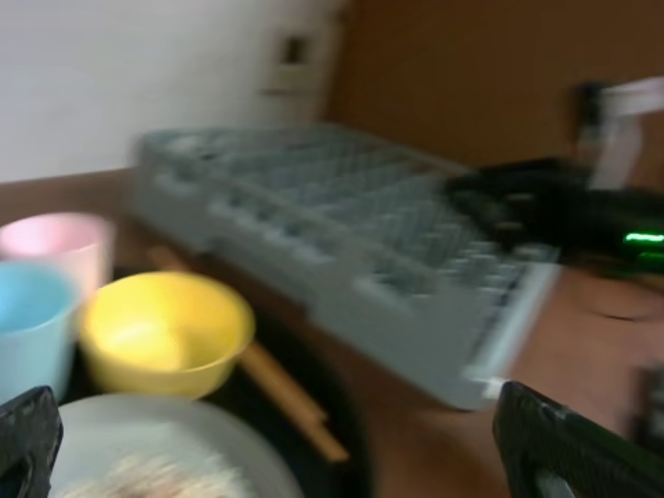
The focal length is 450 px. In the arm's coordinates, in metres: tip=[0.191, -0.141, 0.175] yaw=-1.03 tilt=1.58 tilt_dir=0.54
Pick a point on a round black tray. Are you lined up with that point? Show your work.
Round black tray: at (317, 379)
Going straight down, the gripper lands: below the picture
Error right in the picture ≈ 0.066 m
Error up in the picture ≈ 0.217 m
Picture right, in the arm's axes = (cos(yaw), sin(yaw)) = (cos(-1.03), sin(-1.03)) = (0.515, -0.857)
Picture up, in the arm's axes = (-sin(yaw), cos(yaw)) = (0.857, 0.515)
Move = error right × picture right + error up × picture up = 0.066 × (0.515, -0.857) + 0.217 × (0.857, 0.515) = (0.220, 0.055) m
Target = tip + move = (0.191, -0.141) + (0.220, 0.055) = (0.411, -0.086) m
Length of the move = √(0.220² + 0.055²) = 0.227 m
Lined up (within 0.02 m)? 0.227 ≥ 0.02, so no
